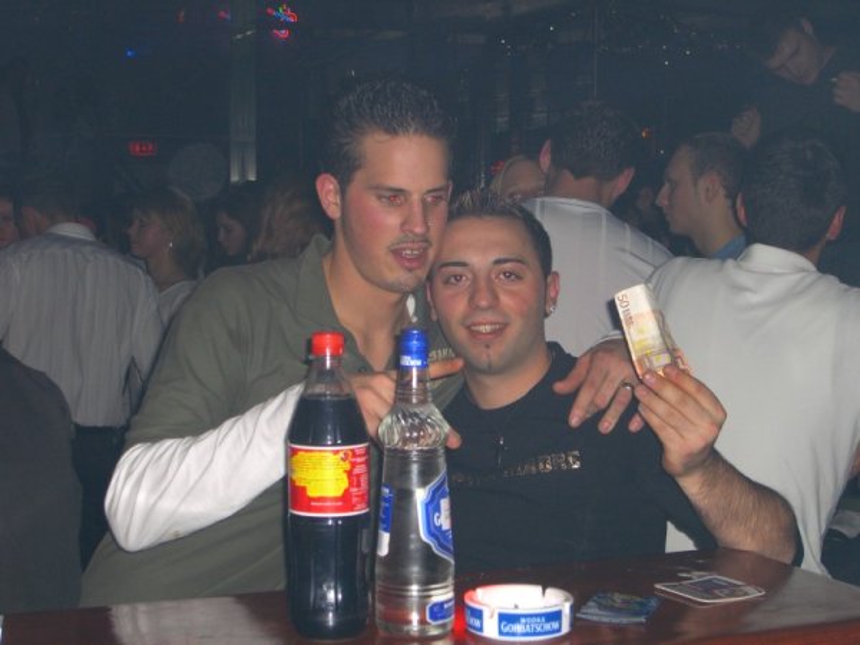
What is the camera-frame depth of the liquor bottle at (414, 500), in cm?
168.0
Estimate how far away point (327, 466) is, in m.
1.623
